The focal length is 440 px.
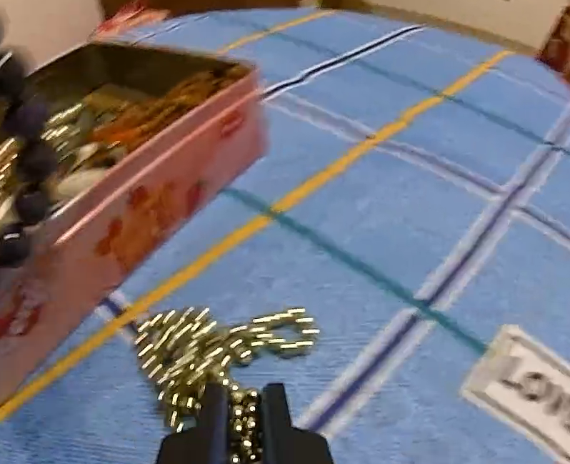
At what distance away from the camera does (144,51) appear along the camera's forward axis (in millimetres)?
243

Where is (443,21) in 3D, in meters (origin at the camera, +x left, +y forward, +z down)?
(-0.795, 1.891, -1.051)

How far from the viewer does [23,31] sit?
1025mm

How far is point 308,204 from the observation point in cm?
19.9

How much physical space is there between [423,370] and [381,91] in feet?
0.614

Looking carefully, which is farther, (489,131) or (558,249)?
(489,131)

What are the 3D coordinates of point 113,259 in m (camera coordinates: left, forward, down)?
(0.066, 0.160, 0.010)

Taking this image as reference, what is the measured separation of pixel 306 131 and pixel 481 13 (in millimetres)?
2059

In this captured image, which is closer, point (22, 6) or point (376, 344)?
point (376, 344)

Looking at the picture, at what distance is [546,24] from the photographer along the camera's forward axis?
162.6 centimetres

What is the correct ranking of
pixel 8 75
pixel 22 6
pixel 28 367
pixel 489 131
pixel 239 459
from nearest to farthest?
pixel 8 75 → pixel 239 459 → pixel 28 367 → pixel 489 131 → pixel 22 6

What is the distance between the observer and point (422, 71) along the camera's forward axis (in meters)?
0.288

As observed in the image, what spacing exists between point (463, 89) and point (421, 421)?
0.747 feet

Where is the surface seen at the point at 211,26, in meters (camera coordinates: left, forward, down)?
(0.060, 0.355, -0.184)

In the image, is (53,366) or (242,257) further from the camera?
(242,257)

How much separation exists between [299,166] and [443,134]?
0.086 metres

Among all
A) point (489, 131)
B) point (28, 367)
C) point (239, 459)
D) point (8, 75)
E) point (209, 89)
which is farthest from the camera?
point (489, 131)

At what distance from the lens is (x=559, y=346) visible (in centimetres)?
14.0

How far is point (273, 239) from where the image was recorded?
184 mm

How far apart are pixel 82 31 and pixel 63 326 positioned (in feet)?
4.633

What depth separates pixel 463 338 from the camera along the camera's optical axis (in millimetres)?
148

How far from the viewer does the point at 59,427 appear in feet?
0.403

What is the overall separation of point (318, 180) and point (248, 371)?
10.3cm
